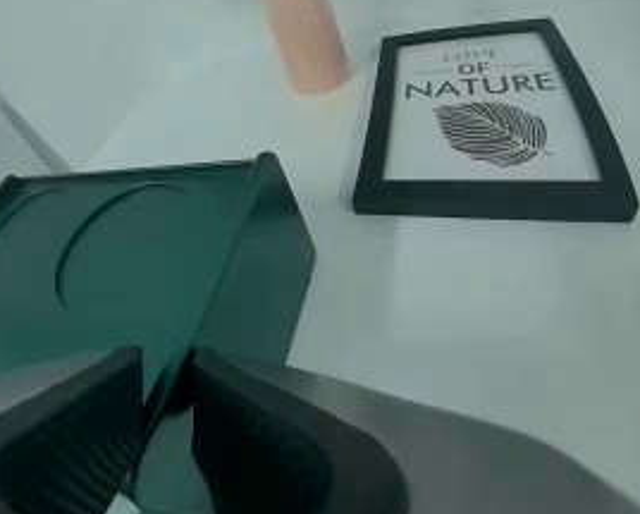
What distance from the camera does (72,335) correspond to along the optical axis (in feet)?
0.42

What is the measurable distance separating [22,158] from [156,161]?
55.3 centimetres

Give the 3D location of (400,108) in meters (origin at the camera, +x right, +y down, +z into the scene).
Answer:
(0.062, -0.102, 0.259)

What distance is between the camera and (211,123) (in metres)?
0.33

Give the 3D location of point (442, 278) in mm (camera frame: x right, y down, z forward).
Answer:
(61, 11, 194)

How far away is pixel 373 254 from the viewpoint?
0.21 m

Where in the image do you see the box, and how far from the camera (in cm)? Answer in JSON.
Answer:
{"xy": [120, 247], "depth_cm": 15.3}

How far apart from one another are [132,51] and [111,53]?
41 millimetres

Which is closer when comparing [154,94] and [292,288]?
[292,288]

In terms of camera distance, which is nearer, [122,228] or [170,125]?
[122,228]

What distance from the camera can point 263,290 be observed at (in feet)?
0.49

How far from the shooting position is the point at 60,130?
561 mm

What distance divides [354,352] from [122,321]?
10.7 cm

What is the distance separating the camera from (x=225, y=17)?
352 mm

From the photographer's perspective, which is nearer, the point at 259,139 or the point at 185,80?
the point at 259,139

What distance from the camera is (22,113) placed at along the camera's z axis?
1.747ft

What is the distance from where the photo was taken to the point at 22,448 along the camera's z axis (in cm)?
5.1
